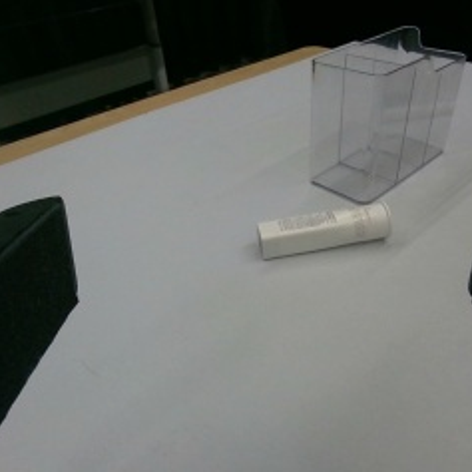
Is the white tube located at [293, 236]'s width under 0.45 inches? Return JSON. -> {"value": false}
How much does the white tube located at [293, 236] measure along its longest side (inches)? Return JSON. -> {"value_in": 3.5}
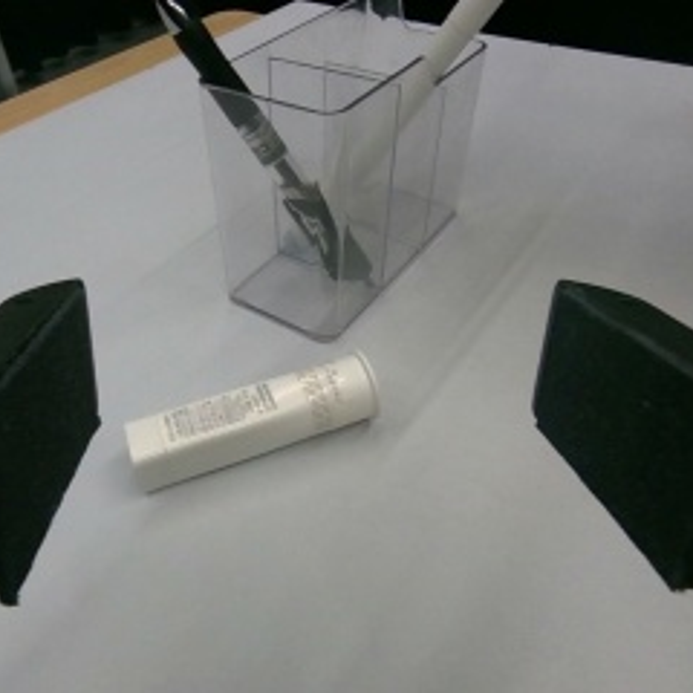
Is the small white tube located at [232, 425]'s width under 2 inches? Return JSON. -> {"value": true}
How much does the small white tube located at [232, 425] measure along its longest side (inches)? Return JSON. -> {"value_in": 3.4}
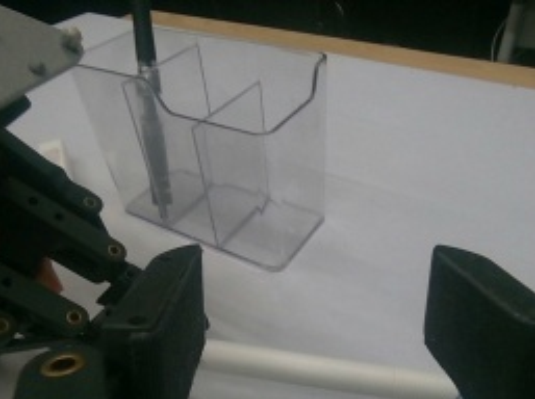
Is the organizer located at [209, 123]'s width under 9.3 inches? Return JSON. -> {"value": true}
